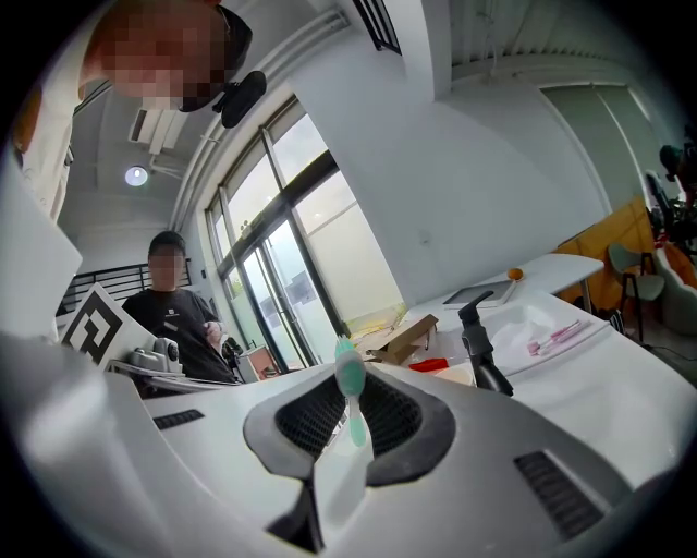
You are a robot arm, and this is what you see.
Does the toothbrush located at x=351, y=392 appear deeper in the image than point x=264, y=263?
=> no
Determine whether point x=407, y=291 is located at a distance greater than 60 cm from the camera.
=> yes
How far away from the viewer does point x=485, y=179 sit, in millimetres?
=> Looks like 964 mm.
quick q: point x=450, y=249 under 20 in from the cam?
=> no
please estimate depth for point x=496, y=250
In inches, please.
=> Its depth is about 40.0 in.
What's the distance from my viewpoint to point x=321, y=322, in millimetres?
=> Approximately 2242 mm.
